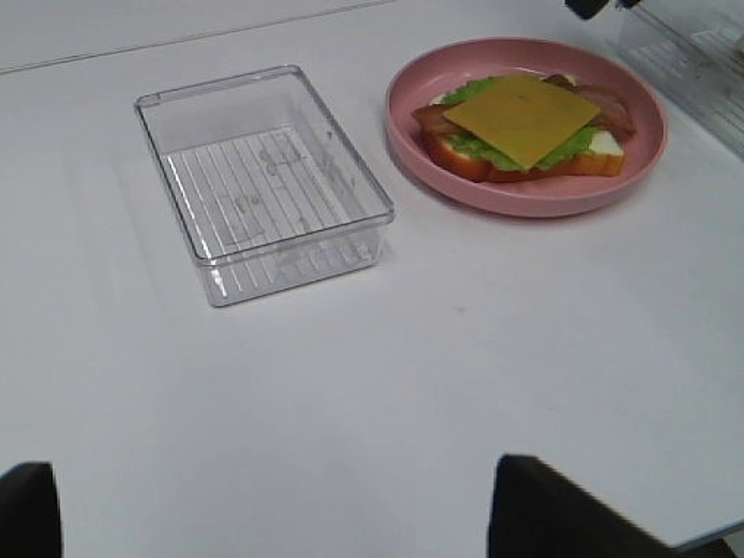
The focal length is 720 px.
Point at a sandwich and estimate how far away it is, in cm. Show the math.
Position in the image: (511, 128)
Endpoints: (422, 134), (629, 120)
Span in the image = √((629 - 422)² + (134 - 120)²) = 207 px
Real span ≈ 15.7 cm
Distance from the camera = focal length · real span / span in the image = 720 · 15.7 / 207 = 54.6 cm
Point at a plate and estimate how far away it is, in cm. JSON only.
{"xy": [453, 65], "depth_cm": 62.2}
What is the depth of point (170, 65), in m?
0.665
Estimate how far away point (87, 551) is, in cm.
36.7
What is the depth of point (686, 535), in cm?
36.8
